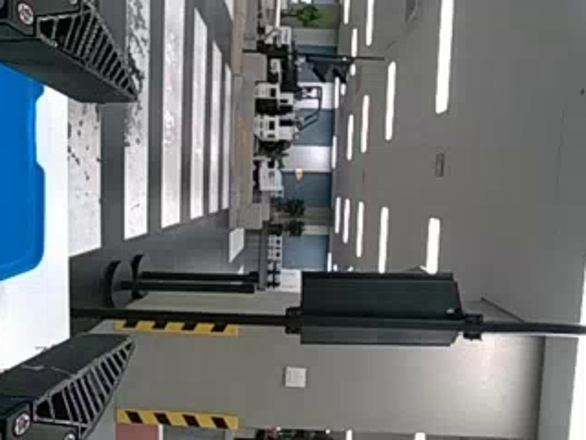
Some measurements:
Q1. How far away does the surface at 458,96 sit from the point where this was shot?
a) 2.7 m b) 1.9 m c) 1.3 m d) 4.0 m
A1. d)

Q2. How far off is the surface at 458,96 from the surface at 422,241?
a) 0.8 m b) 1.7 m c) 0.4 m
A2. b)

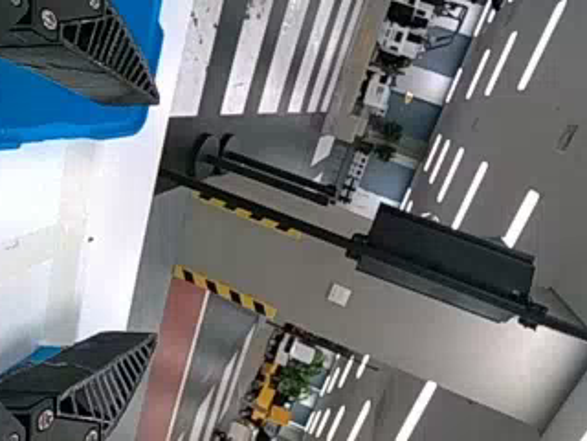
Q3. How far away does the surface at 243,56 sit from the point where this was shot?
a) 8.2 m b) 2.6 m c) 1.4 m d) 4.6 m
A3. b)

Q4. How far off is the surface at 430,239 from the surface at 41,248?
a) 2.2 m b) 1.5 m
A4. b)

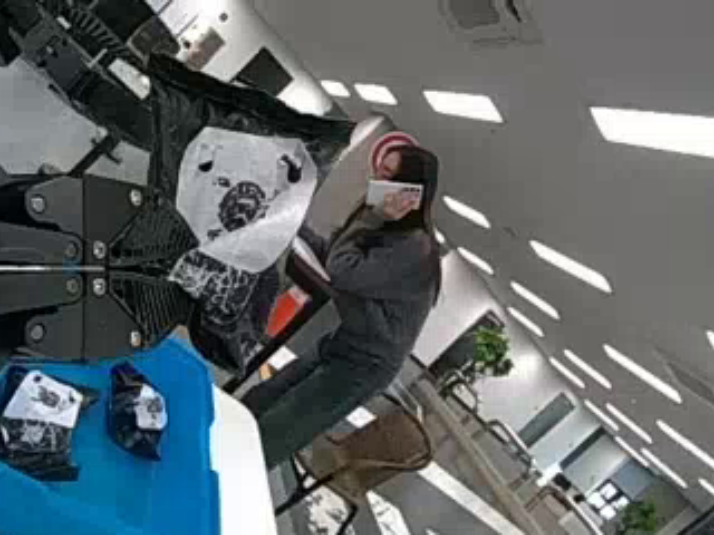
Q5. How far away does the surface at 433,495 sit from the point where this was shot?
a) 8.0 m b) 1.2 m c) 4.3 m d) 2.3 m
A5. c)

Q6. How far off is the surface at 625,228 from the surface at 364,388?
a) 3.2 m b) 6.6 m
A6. a)

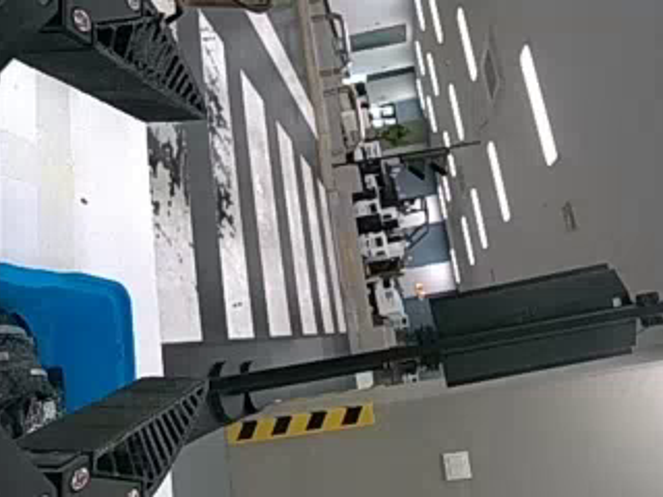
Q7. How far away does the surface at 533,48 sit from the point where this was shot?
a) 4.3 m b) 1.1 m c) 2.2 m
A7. a)

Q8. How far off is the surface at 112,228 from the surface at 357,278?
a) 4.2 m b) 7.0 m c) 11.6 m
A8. b)

